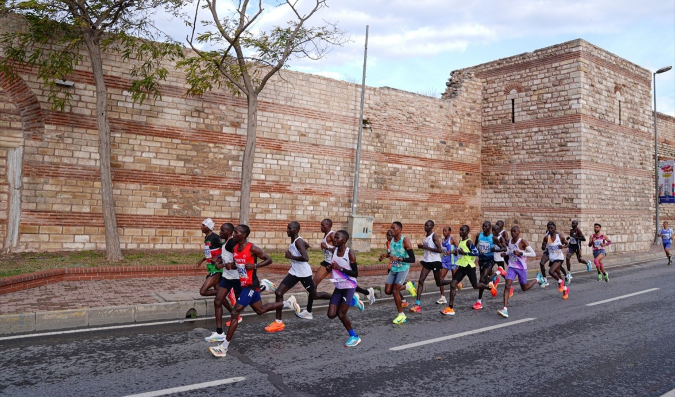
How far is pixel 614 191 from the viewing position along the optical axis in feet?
71.3

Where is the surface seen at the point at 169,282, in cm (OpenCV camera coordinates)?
(-380, 191, 1093)

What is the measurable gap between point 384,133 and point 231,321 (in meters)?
15.0

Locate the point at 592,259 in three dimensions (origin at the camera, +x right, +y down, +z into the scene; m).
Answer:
(10.62, 2.52, 20.14)

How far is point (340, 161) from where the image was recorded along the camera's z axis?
18953mm

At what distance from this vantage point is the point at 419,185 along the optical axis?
21156 mm

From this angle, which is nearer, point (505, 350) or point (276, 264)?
point (505, 350)

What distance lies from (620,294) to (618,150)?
12816 mm

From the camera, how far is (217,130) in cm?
1616

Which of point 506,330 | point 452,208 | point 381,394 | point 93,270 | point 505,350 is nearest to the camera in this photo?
point 381,394

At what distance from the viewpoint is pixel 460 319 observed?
8.71 metres

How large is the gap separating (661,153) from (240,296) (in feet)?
108

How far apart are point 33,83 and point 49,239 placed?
4.29 metres

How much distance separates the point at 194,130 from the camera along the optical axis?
15.7 meters

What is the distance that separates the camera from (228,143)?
53.6 feet

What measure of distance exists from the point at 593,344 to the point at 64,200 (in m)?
13.3

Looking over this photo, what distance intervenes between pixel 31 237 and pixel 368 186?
11677 mm

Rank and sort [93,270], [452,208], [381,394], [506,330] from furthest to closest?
[452,208], [93,270], [506,330], [381,394]

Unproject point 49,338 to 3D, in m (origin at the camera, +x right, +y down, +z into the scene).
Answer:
(-4.04, 1.97, 6.77)

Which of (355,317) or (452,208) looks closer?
(355,317)

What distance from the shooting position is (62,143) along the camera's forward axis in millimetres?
13578

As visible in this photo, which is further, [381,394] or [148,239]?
[148,239]

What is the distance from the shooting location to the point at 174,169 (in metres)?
15.3
